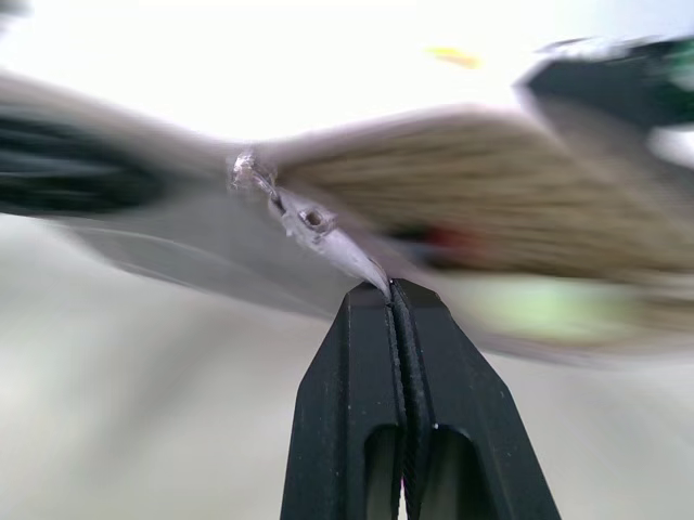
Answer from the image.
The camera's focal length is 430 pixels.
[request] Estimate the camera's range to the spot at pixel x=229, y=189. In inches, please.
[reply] 3.6 inches.
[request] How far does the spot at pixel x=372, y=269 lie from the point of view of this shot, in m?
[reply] 0.086 meters.
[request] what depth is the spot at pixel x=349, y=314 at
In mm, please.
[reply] 74 millimeters.
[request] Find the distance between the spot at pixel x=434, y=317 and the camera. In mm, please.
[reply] 75 millimeters.
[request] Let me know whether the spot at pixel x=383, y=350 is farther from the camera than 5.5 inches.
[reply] No.
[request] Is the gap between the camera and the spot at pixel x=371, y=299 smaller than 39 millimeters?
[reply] No.
